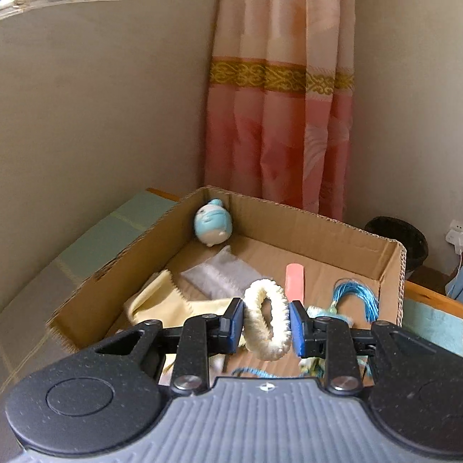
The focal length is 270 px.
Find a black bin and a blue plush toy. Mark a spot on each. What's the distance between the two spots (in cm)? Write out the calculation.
Black bin: at (389, 227), depth ≈ 96.6 cm
Blue plush toy: at (213, 224), depth ≈ 30.2 cm
Difference in the image plane ≈ 54.3 cm
Depth difference = 96.6 − 30.2 = 66.4 cm
Straight-line distance = √(difference in the image plane² + depth difference²) = √(54.3² + 66.4²) = 85.8 cm
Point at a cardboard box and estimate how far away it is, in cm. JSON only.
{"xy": [272, 235], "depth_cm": 33.2}
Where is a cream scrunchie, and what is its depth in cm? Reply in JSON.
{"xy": [265, 348], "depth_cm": 12.7}
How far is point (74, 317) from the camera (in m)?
0.181
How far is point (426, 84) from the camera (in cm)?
64.4
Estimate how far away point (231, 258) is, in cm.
29.3
